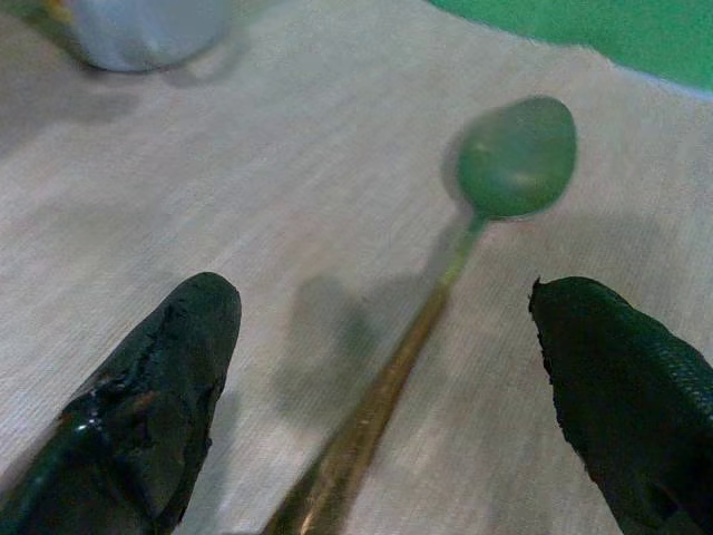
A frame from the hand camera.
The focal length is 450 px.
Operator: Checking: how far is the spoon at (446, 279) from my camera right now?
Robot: Depth: 13.9 centimeters.
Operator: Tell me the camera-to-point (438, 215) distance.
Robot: Maybe 15.1 centimeters.
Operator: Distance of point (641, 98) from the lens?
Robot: Point (641, 98) sits about 18.2 centimeters away.
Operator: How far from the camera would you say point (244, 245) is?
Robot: Roughly 14.5 centimeters from the viewpoint.
